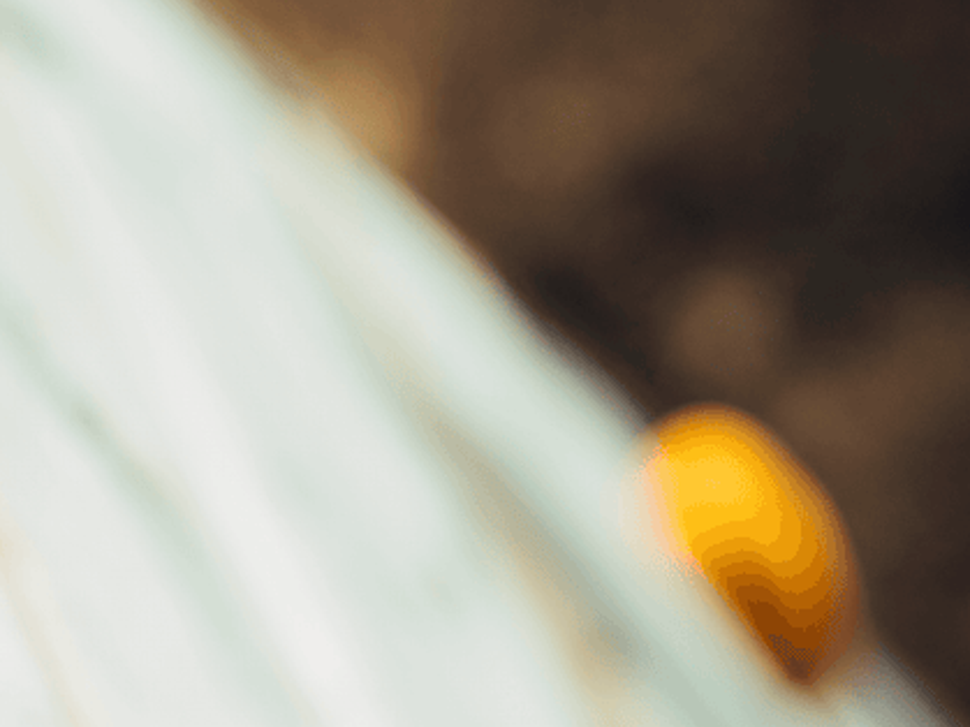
Say the depth of the spot at pixel column 748, row 644. (Unit: metres) Answer in JSON. Answer: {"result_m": 0.81}
Along the viewing direction, how far away is the orange climbing hold near column 758, row 535 in metres? Answer in JSON. Answer: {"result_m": 0.82}
What is the distance between the camera and the spot at pixel column 702, row 491 in metres? Answer in JSON. Answer: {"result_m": 0.84}
From the camera, how far is the spot at pixel column 718, row 547 in metres? Answer in JSON. Answer: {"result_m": 0.83}
From the camera, how far is the spot at pixel column 813, row 605 in metres? Answer in JSON. Answer: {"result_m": 0.82}
For the log: distance between the spot at pixel column 813, row 605 and the orange climbing hold near column 758, row 535 in metres? Answer in JSON. Answer: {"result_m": 0.03}
